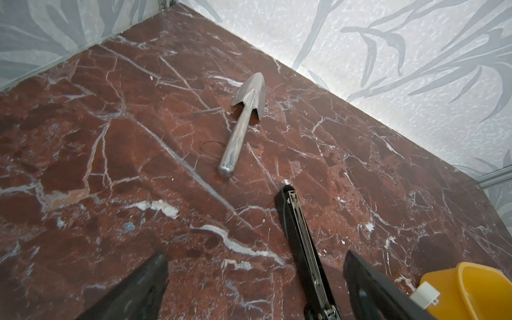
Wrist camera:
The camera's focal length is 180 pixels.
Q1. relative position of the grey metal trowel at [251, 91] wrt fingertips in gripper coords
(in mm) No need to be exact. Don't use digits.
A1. three millimetres to the left, forty-one millimetres up, three hundred seven millimetres forward

